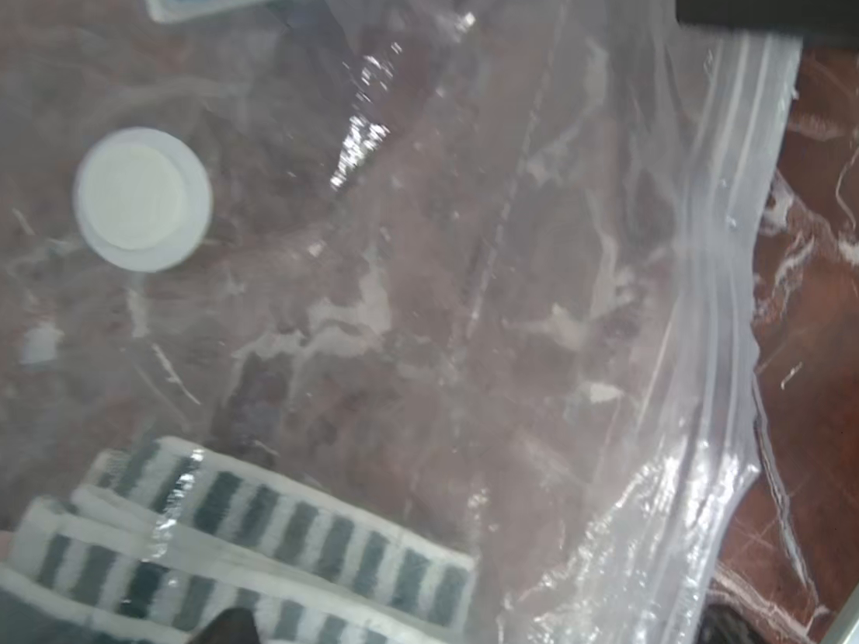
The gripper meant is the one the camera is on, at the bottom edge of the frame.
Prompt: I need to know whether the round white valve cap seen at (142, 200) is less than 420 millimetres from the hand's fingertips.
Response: yes

